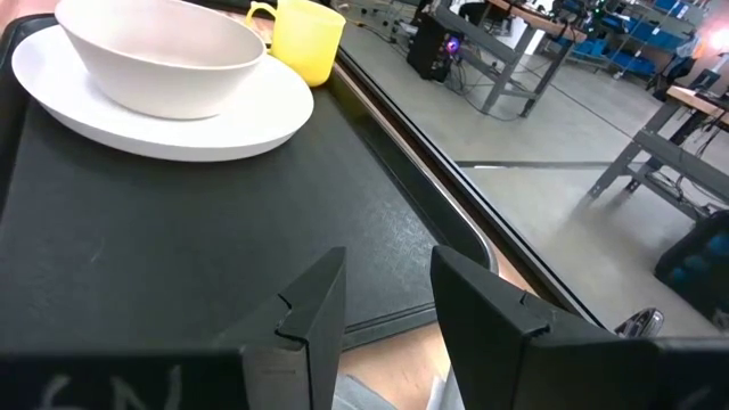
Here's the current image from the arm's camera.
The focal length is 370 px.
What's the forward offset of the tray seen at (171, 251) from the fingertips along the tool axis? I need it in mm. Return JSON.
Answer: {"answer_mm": 121}
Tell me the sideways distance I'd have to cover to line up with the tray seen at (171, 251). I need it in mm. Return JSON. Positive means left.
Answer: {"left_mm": 136}
